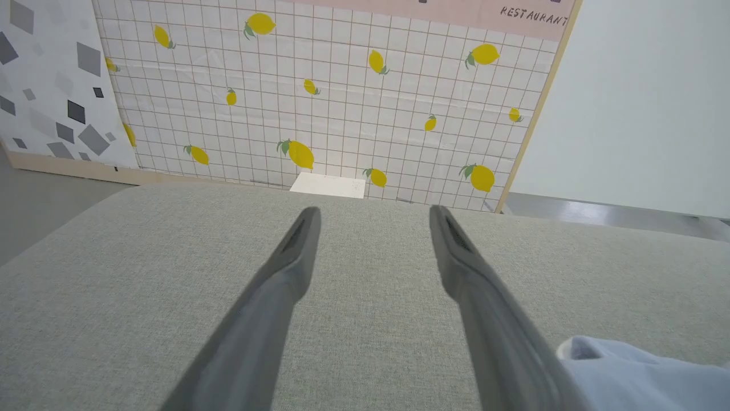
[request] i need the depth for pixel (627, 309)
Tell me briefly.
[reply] Around 26.0 cm.
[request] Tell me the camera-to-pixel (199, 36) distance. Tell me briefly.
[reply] That's 74.3 cm.
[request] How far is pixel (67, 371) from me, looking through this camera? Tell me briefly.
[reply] Roughly 16.9 cm.
